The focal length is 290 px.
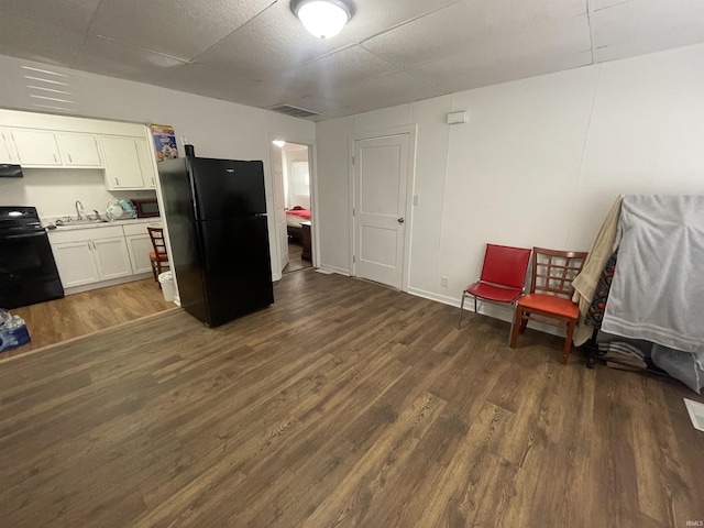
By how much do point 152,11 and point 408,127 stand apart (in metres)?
2.56

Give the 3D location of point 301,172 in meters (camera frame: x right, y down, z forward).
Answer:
(-1.35, -2.47, 7.68)

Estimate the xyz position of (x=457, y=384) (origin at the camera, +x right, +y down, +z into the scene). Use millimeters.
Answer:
(782, 897, 2125)

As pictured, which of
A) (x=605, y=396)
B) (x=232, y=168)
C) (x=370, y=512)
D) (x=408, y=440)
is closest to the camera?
(x=370, y=512)

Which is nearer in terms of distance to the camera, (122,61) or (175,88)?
(122,61)

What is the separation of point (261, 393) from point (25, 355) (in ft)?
7.22

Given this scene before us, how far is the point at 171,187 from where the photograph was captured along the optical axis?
289cm

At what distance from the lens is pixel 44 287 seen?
3557 mm

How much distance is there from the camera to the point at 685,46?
197cm

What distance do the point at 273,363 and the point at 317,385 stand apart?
47 centimetres

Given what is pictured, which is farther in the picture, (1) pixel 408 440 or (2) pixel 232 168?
(2) pixel 232 168

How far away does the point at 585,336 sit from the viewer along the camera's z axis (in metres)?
2.38

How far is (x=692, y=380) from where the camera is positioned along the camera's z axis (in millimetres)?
1989

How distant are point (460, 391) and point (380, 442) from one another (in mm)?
753

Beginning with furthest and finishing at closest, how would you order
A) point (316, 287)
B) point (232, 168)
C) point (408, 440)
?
point (316, 287)
point (232, 168)
point (408, 440)

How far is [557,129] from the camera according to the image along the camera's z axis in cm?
251

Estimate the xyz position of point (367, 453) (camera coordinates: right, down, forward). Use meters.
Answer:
(0.09, 1.05, 1.58)

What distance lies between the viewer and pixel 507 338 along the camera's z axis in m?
2.76

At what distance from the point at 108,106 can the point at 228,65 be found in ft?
4.13

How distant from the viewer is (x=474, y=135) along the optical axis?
2.96 m

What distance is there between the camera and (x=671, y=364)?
2082 millimetres

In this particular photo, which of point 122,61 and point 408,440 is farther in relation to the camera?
point 122,61

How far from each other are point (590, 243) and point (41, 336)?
521 centimetres
